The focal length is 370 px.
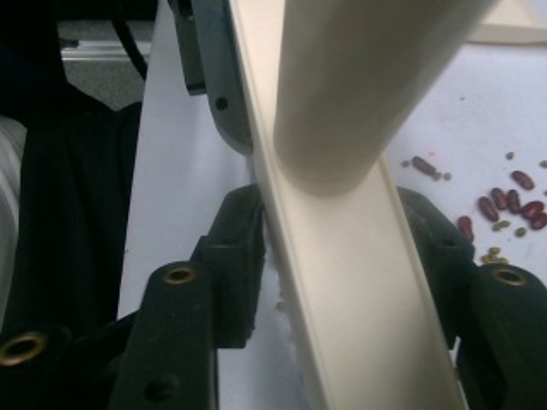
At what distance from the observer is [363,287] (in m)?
0.077

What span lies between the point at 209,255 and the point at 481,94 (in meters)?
0.267

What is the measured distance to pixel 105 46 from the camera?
4.218ft

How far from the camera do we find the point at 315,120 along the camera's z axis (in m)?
0.072

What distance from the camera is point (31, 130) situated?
299 mm

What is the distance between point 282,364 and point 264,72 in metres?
0.125

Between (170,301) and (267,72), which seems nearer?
(170,301)

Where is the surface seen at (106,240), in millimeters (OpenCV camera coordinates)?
(-114, 24, 260)

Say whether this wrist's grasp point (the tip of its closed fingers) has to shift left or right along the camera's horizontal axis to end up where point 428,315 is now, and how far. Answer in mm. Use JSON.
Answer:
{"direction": "right", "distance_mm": 17}

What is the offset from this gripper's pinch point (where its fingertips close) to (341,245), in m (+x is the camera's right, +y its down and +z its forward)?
(0.000, 0.002, -0.031)

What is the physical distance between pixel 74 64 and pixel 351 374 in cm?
141.7

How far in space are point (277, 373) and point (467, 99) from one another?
22.6 centimetres

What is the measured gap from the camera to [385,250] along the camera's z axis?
0.080 m

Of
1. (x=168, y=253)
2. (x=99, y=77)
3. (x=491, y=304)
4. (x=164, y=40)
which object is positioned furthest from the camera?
(x=99, y=77)

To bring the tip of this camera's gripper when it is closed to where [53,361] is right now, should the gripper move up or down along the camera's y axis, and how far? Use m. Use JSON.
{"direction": "down", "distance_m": 0.016}

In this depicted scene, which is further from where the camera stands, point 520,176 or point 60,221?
point 60,221

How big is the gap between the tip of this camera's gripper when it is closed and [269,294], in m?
0.079

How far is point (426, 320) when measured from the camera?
7.4 centimetres

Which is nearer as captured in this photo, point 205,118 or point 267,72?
point 267,72

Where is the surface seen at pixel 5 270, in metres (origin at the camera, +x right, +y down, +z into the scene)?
(-0.152, 0.037, 0.217)

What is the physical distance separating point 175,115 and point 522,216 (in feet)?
0.721

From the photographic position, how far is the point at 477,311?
65 mm

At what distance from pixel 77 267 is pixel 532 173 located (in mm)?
296

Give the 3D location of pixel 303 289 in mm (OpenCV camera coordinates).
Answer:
(6, 17, 76)

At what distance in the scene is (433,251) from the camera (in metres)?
0.078

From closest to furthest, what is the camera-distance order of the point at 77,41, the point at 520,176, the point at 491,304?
the point at 491,304
the point at 520,176
the point at 77,41

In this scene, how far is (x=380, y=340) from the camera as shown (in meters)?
0.073
